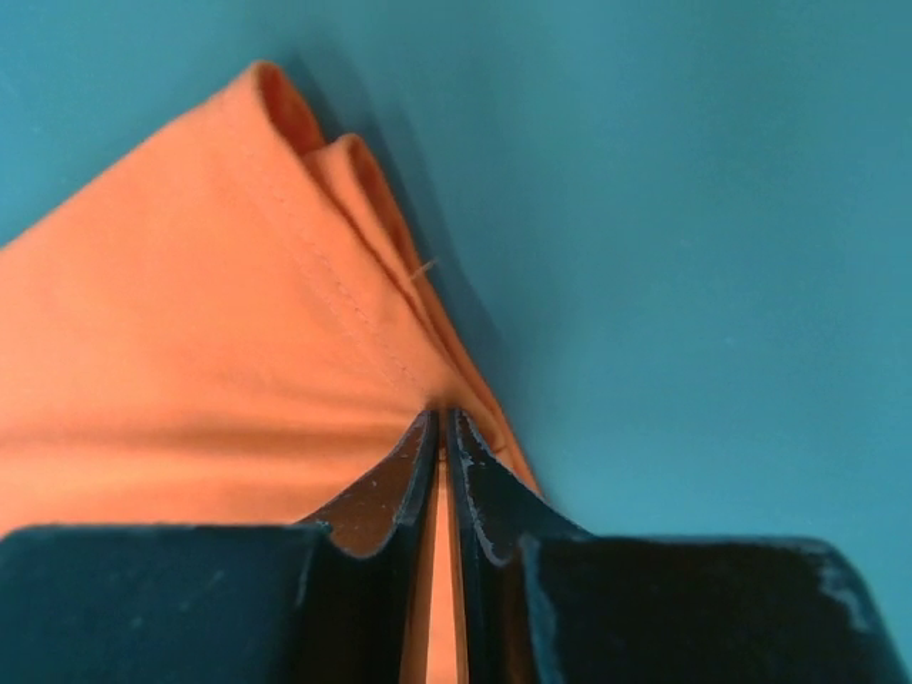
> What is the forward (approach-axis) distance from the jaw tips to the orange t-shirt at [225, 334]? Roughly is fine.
0.02m.
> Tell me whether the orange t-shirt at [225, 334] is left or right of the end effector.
Left.
